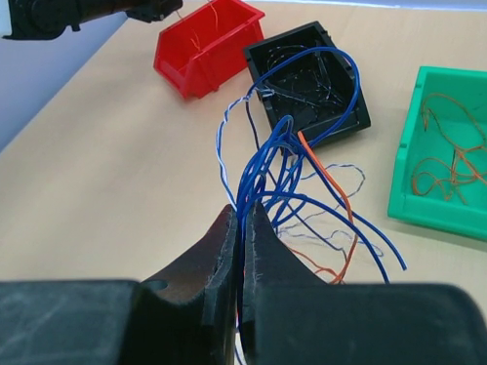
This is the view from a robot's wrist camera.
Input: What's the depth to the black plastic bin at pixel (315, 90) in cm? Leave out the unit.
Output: 55.1
